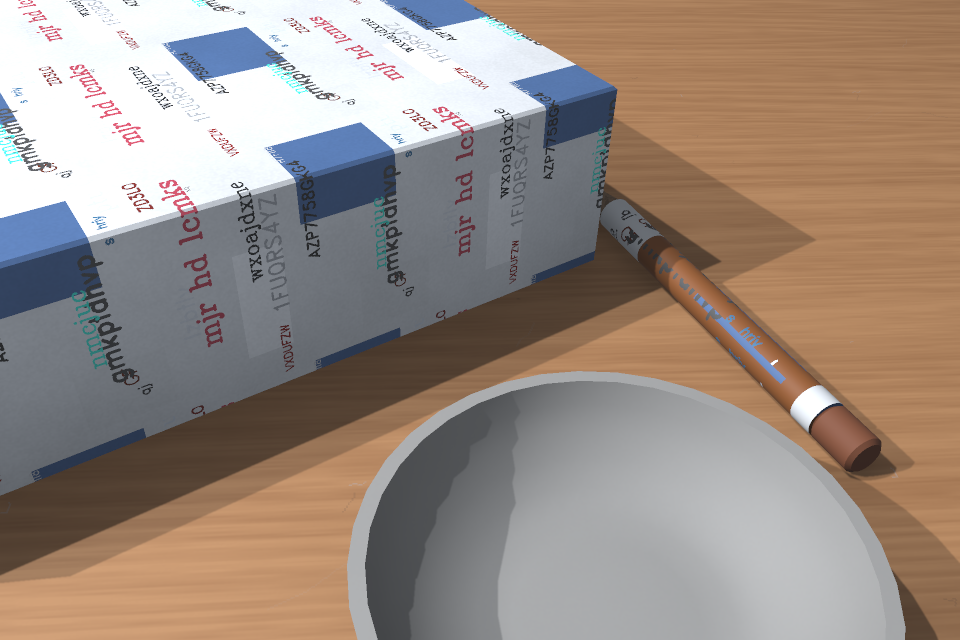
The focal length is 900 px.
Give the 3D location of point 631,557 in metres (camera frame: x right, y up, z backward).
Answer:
(0.030, -0.047, -0.178)

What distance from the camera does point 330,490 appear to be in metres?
0.19

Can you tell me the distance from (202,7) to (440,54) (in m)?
0.07

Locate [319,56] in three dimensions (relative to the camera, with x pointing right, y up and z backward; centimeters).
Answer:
(-4.2, 6.9, -23.6)

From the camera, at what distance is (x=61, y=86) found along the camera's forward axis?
21.7 centimetres

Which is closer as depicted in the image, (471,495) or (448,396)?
(471,495)

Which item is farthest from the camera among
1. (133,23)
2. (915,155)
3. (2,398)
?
(915,155)

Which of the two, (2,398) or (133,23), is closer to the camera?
(2,398)

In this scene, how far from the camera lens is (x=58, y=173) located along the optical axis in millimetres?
186

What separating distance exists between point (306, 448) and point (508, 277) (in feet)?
0.24

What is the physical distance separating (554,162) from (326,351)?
0.245 feet

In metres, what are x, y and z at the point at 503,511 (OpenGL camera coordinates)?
(0.005, -0.039, -0.184)

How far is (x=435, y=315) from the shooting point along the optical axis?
0.773 feet

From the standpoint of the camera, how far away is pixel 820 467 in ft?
0.56

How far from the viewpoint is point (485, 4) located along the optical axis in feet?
1.38

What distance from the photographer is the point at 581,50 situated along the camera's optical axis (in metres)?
0.38

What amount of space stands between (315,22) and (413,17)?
0.03m

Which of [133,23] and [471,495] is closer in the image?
[471,495]

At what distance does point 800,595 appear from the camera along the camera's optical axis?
0.543ft

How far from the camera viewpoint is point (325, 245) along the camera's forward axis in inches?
7.94

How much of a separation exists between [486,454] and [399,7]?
146 mm

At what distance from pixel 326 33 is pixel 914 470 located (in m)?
0.19

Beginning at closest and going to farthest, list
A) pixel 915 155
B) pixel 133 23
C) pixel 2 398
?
1. pixel 2 398
2. pixel 133 23
3. pixel 915 155
